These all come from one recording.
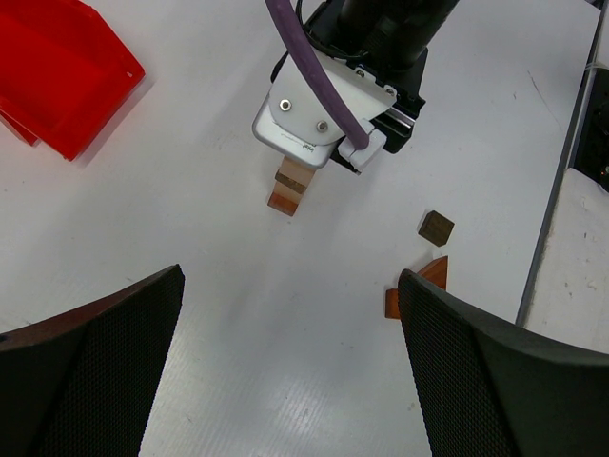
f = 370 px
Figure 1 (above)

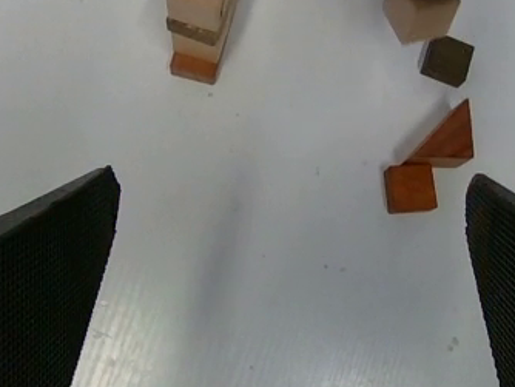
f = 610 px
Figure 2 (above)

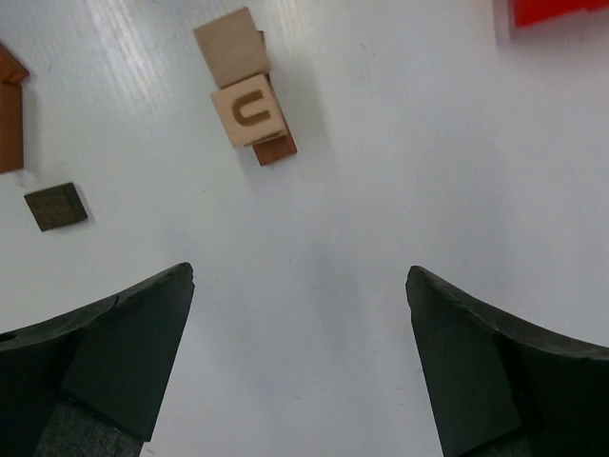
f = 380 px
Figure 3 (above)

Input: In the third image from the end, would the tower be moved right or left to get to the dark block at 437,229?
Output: right
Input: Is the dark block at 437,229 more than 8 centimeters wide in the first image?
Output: no
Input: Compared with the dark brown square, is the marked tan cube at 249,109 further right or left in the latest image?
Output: right
